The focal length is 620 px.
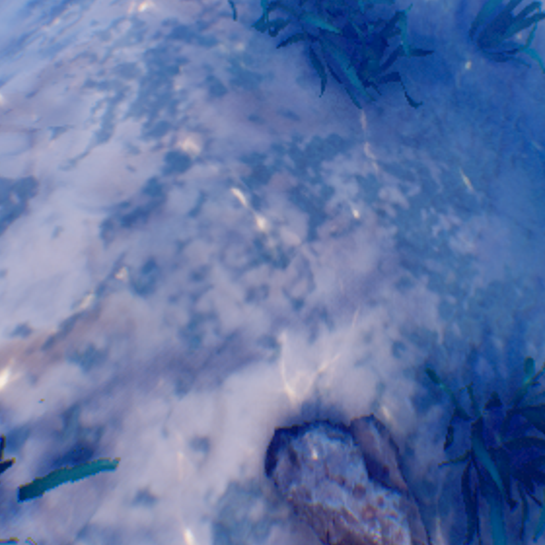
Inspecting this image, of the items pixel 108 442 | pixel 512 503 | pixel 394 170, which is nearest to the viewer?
pixel 512 503

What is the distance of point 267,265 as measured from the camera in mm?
5022

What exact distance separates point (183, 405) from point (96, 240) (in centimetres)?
139

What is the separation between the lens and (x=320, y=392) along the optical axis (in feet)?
16.2

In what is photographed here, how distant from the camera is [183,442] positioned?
4.76m

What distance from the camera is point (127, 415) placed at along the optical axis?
15.6 ft

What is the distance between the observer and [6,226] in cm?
516

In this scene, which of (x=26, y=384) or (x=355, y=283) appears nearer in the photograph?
(x=26, y=384)

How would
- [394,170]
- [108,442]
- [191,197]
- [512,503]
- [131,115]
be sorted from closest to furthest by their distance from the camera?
[512,503] → [108,442] → [191,197] → [131,115] → [394,170]

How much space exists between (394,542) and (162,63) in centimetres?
431

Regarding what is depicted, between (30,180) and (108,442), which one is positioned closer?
(108,442)

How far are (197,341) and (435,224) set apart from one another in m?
2.43

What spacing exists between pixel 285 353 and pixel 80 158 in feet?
7.68

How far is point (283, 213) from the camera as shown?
5187 mm

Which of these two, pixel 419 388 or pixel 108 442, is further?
pixel 419 388

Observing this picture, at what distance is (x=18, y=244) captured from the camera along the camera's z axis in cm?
508

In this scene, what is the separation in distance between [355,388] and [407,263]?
118 centimetres

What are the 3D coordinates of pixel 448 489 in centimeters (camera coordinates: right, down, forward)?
(136, 159, 504)

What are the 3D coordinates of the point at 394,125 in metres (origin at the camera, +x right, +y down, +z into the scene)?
(1.26, -1.52, 6.18)

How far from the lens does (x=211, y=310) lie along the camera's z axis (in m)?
4.88

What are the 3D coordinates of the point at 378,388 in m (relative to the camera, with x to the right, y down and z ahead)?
(0.85, 0.86, 5.10)

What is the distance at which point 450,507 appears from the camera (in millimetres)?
4998

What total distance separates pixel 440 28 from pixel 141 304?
14.9 ft
